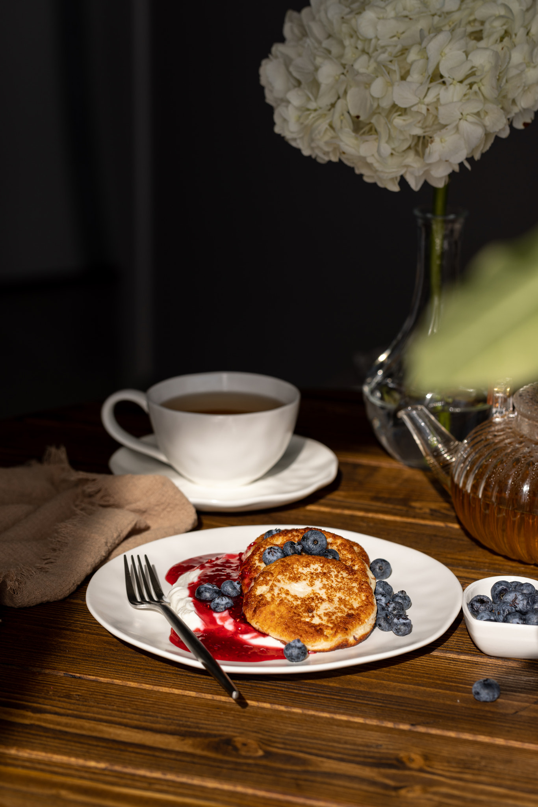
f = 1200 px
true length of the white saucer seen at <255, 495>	0.169 metres
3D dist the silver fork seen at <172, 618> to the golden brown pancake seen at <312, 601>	0.080 metres
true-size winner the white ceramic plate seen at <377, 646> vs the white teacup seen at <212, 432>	the white ceramic plate
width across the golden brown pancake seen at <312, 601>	0.075 metres
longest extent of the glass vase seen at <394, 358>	0.191 metres
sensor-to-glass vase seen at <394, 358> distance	0.934 metres
